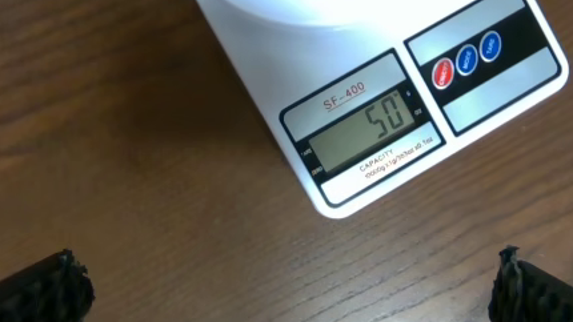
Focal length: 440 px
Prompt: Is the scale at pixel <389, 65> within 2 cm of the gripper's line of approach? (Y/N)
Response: N

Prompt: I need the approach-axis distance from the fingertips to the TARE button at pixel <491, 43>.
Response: 14.5 cm

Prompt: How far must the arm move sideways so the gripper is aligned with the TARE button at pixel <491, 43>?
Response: right 10.0 cm

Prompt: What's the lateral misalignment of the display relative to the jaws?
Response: right 4.3 cm

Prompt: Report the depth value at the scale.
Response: 21.5 cm

